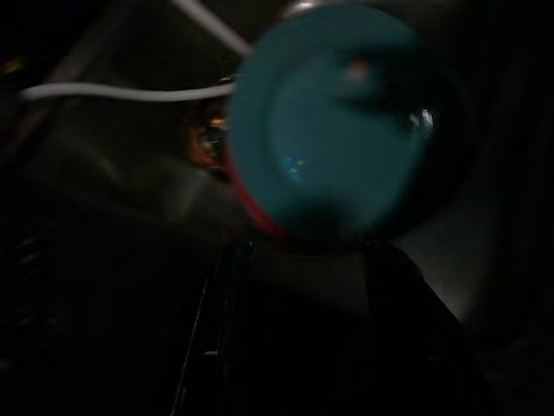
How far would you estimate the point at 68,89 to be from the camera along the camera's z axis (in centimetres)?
32.2

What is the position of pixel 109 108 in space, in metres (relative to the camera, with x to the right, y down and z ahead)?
(-0.169, -0.095, 0.348)

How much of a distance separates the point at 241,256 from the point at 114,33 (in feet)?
1.210

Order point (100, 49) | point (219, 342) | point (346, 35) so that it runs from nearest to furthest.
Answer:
1. point (219, 342)
2. point (346, 35)
3. point (100, 49)

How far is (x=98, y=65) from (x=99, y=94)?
4.0 cm

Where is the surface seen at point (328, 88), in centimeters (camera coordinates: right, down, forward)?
(4.0, -9.2, 27.9)

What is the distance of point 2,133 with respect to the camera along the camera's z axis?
0.954 ft

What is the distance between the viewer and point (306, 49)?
0.273 metres

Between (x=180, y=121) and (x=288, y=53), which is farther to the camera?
(x=180, y=121)

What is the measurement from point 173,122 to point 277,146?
0.180 metres

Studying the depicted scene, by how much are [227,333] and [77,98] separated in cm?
33.7

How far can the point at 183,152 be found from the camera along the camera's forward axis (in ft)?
1.403

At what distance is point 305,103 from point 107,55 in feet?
0.733

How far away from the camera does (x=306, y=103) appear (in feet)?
0.929

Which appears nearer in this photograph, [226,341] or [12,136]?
[226,341]

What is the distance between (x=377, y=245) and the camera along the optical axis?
0.105m

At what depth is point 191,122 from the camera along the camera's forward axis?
0.428 meters

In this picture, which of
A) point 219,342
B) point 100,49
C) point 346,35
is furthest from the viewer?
point 100,49

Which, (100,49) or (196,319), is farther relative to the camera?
(100,49)

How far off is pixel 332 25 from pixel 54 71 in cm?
27.0

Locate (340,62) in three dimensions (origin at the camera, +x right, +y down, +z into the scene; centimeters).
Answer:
(4.9, -11.0, 27.4)

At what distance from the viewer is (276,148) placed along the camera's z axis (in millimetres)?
287

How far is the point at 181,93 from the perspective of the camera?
38.9 centimetres
